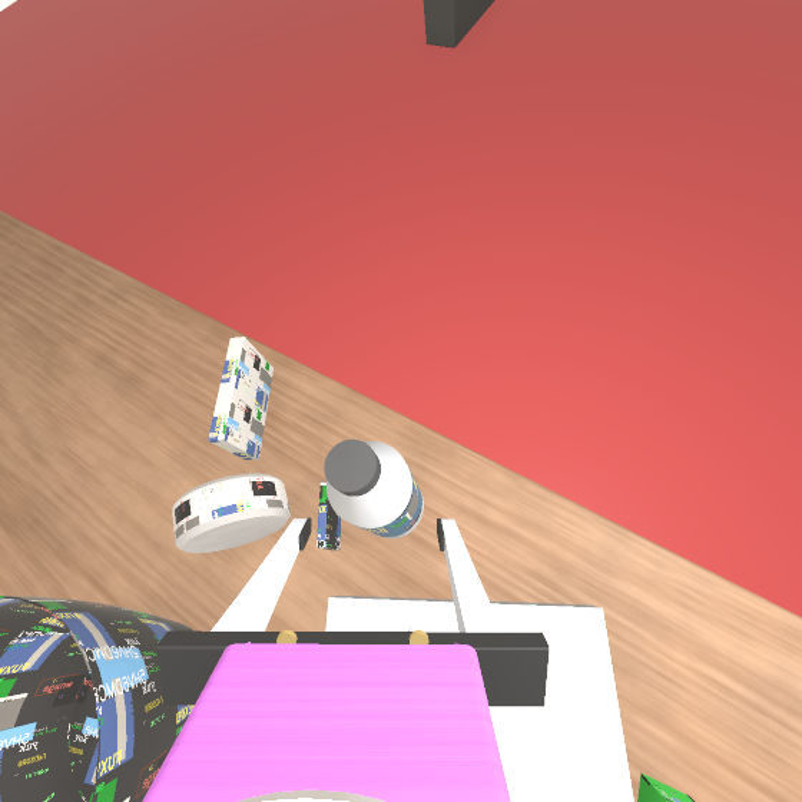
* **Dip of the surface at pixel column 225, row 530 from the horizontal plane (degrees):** 89
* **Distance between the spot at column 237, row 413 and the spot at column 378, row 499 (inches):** 7.1
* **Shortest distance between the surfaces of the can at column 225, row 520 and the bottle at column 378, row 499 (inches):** 2.0
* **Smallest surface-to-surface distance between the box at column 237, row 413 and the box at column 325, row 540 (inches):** 3.3
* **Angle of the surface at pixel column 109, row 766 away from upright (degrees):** 4
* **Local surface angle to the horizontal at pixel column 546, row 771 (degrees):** 0
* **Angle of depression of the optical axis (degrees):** 65
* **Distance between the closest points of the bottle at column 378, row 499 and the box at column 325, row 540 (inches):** 0.7
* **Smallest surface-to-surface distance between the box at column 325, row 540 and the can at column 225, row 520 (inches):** 1.0
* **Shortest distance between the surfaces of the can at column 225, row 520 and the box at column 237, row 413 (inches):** 1.5
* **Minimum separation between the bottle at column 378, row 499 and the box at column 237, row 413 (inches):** 4.4
